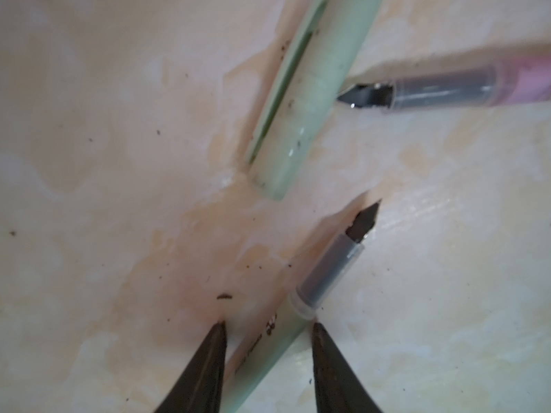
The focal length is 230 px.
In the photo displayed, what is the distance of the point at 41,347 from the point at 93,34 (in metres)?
0.119

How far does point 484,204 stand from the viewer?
0.084 m

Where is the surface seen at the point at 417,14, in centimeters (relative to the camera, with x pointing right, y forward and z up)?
(4.1, 6.7, 5.1)

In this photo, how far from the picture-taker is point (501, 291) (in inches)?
3.73

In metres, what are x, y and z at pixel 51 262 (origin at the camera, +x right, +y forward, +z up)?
(-0.086, 0.086, -0.020)

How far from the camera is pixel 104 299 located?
0.091m

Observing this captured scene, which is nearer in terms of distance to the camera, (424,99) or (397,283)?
(424,99)

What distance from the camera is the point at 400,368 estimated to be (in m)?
0.105

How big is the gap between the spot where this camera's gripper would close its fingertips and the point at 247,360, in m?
0.012

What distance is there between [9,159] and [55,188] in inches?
0.65

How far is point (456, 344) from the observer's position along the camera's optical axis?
0.102 m

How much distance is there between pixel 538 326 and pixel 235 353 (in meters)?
0.126

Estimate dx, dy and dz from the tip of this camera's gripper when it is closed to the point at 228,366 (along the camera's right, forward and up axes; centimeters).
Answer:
(-1.7, 0.7, -1.7)

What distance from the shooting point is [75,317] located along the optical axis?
0.307 ft

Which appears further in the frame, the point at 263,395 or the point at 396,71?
the point at 263,395

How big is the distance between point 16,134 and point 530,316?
20.1 centimetres

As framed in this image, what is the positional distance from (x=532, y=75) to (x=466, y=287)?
69 millimetres

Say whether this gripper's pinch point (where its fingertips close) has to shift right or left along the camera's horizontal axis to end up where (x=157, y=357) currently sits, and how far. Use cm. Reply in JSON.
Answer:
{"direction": "left", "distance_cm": 4.8}

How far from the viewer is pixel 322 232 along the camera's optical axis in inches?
3.37

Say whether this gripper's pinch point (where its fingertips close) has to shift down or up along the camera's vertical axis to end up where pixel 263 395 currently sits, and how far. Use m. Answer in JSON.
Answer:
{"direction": "down", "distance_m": 0.033}

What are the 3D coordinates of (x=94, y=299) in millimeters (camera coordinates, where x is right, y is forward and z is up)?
(-73, 91, -35)

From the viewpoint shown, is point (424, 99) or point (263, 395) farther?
point (263, 395)

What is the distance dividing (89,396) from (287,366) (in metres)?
0.094

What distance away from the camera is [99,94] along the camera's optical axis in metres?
0.070

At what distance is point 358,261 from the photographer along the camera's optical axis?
0.089 m
